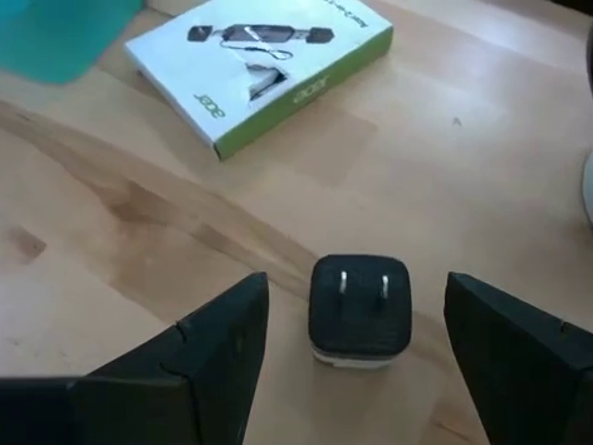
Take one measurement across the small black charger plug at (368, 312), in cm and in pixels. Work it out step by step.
Actual size ≈ 3.1 cm
Edge pixels: (308, 312), (411, 312)
Size in the image = 411 - 308 = 103 px
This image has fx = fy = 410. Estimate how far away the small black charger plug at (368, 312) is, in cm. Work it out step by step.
Depth = focal length × actual size / size in the image = 410 × 3.1 / 103 = 12.3 cm
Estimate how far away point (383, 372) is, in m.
0.15
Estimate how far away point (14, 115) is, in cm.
20.5
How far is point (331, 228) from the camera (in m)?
0.18
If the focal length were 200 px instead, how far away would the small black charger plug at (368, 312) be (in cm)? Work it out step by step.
Depth = focal length × actual size / size in the image = 200 × 3.1 / 103 = 6.0 cm
